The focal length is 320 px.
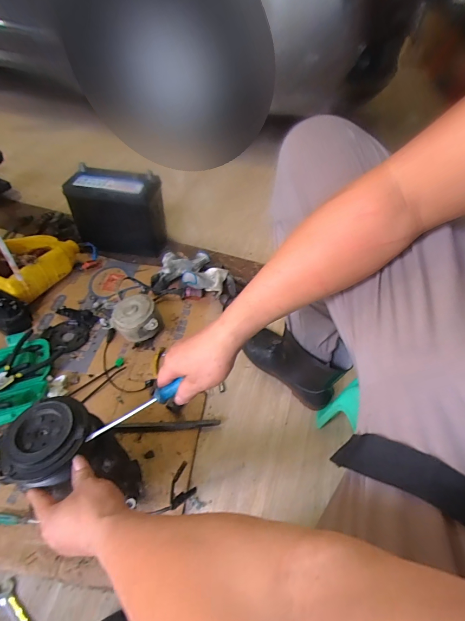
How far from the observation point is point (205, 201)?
1444 millimetres

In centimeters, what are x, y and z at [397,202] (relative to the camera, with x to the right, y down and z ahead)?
(15.2, -9.9, 29.5)

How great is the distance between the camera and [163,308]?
82.1cm

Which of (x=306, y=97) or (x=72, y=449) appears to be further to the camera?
(x=306, y=97)

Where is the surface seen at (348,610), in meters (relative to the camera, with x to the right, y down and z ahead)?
(0.042, 0.109, 0.116)

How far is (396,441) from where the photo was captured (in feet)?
0.746

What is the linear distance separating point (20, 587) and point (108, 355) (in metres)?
0.397

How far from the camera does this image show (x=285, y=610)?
0.134 m

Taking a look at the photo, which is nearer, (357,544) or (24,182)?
(357,544)

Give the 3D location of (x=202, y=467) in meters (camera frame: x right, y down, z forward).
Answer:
(-0.055, 0.286, 0.586)

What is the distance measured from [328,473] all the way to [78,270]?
76.1cm

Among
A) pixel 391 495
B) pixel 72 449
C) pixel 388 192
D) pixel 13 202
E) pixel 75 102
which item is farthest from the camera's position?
pixel 75 102

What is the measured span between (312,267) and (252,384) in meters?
0.435

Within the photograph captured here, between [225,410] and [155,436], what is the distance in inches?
5.70

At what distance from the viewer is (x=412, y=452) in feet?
0.707

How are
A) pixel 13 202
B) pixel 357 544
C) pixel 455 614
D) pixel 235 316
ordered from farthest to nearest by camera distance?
1. pixel 13 202
2. pixel 235 316
3. pixel 357 544
4. pixel 455 614

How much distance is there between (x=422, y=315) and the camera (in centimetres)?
30.1

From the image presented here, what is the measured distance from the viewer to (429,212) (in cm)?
29.4

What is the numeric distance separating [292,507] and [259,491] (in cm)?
6.0

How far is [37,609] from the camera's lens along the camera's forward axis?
453mm

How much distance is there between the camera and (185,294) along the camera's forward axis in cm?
83.3

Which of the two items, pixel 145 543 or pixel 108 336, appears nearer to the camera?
pixel 145 543

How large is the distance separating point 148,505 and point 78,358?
34.1cm
